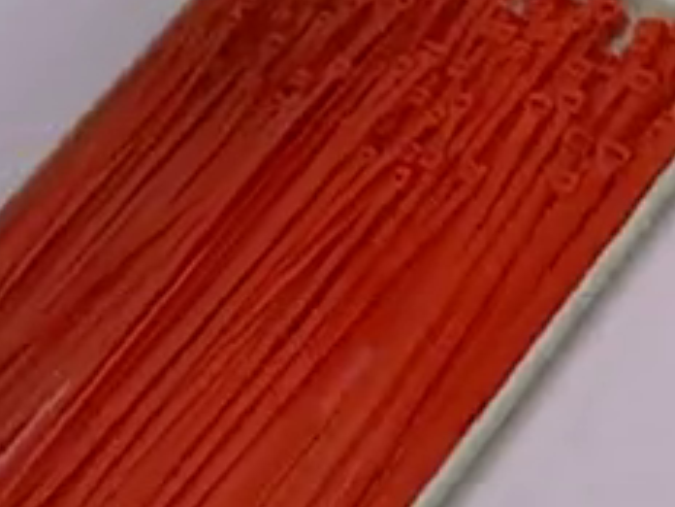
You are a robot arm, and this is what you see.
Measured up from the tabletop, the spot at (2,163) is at 0.00 metres.
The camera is 0.31 metres above the tabletop.
